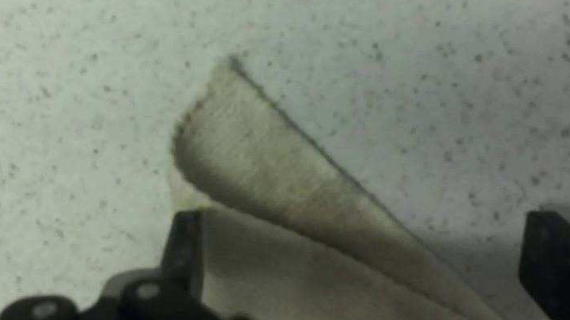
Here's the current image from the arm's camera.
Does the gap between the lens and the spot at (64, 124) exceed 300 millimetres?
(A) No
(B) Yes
(A) No
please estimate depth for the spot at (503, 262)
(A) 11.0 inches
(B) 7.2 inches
(B) 7.2 inches
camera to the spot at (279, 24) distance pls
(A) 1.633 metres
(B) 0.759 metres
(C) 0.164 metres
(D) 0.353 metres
(C) 0.164 metres
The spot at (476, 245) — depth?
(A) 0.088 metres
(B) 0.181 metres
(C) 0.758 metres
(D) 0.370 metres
(B) 0.181 metres
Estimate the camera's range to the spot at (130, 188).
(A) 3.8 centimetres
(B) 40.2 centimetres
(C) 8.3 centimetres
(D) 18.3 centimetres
(D) 18.3 centimetres
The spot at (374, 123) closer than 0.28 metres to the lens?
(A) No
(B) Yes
(B) Yes
